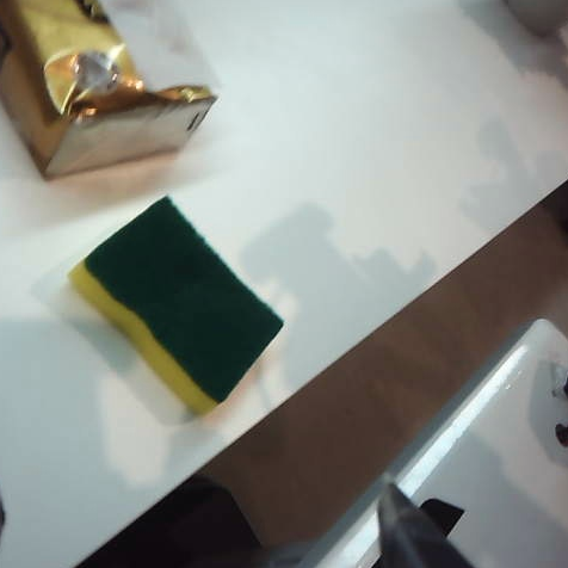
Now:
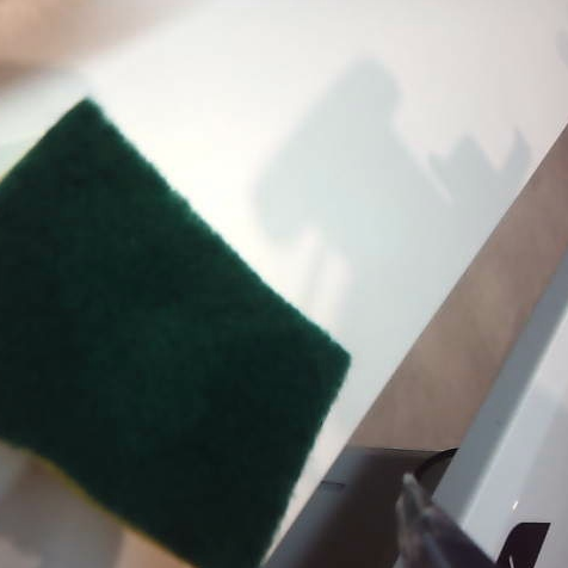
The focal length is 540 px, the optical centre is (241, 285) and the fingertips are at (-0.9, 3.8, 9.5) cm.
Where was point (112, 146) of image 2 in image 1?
[175, 212]
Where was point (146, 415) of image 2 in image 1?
[180, 317]
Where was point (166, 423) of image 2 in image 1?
[189, 322]
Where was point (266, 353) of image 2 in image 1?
[238, 307]
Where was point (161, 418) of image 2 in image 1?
[187, 320]
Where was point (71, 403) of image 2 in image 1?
[151, 300]
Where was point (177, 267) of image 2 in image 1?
[199, 265]
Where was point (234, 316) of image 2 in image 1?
[224, 291]
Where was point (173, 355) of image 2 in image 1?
[195, 300]
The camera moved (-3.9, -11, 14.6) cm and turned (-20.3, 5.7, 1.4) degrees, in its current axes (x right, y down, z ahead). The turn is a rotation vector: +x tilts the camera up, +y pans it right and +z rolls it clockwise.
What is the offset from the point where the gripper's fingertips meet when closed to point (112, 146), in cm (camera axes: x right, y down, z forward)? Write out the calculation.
In image 1: (175, 212)
Lens distortion: small
With the camera's turn undone = (175, 212) rotated by (20.3, -5.7, -1.4) degrees = (103, -3)
Disparity in y = -3 - 146 = -149 px
Pixels from centre = -3 - 285 = -288 px
Depth = (focal length * move down - pixels from centre * move ahead) / disparity = (540 * (-11) - (-288) * 14.6) / (-149) = (-5940 - (-4204.8)) / (-149) = -1735.2 / (-149) = 11.6 cm
Right of the camera = (x - centre x) * depth / focal length = (112 - 241) * 11.6 / 540 = -2.8 cm
Down from the camera = (y - centre y) * depth / focal length = (146 - 285) * 11.6 / 540 = -3.0 cm
Offset = (right, down, depth) - fingertips = (-2.8, -3.0, 11.6) - (-0.9, 3.8, 9.5) = (-1.9, -6.8, 2.1) cm
Between the fingers? no
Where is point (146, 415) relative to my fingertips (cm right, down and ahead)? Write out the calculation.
In image 1: (180, 317)
Lens distortion: small
With the camera's turn undone = (180, 317) rotated by (20.3, -5.7, -1.4) degrees = (119, 122)
Disparity in y = 122 - 415 = -293 px
Pixels from centre = 122 - 285 = -163 px
Depth = (focal length * move down - pixels from centre * move ahead) / disparity = (540 * (-11) - (-163) * 14.6) / (-293) = (-5940 - (-2379.8)) / (-293) = -3560.2 / (-293) = 12.2 cm
Right of the camera = (x - centre x) * depth / focal length = (146 - 241) * 12.2 / 540 = -2.1 cm
Down from the camera = (y - centre y) * depth / focal length = (415 - 285) * 12.2 / 540 = 2.9 cm
Offset = (right, down, depth) - fingertips = (-2.1, 2.9, 12.2) - (-0.9, 3.8, 9.5) = (-1.2, -0.9, 2.7) cm
Between the fingers? no
